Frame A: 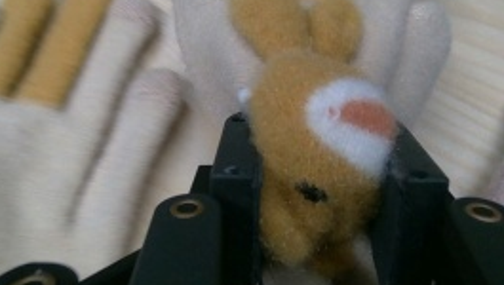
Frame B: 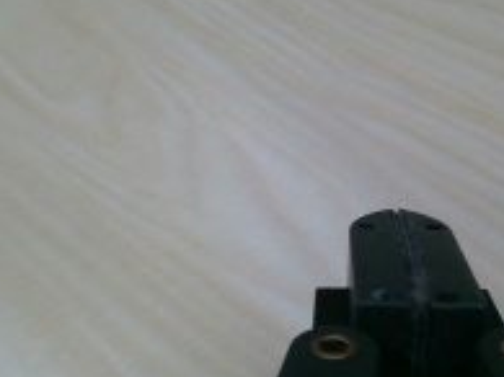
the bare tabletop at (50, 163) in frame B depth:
194 mm
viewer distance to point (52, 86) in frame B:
214 mm
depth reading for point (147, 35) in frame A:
171 mm
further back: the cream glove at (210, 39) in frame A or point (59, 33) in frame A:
point (59, 33) in frame A
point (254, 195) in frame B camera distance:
177 mm
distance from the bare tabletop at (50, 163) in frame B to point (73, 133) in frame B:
14 mm
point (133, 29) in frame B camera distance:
225 mm
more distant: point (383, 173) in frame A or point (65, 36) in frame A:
point (65, 36) in frame A
